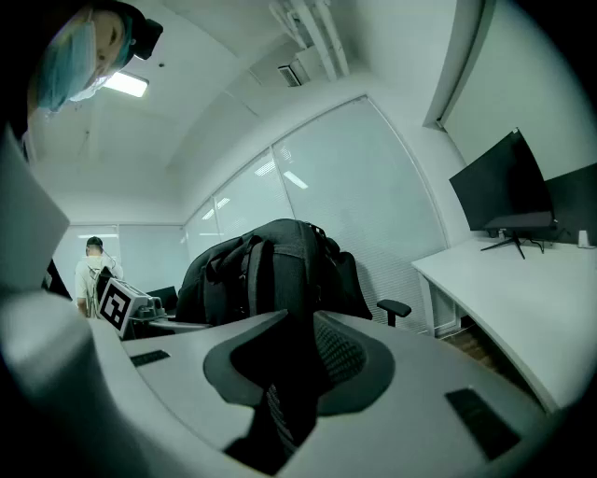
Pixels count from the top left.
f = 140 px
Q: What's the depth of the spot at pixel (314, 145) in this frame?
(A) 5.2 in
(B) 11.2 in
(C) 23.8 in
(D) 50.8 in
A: (D)
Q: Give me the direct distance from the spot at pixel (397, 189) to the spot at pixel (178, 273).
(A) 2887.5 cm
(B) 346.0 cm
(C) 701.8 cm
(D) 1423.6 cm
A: (B)
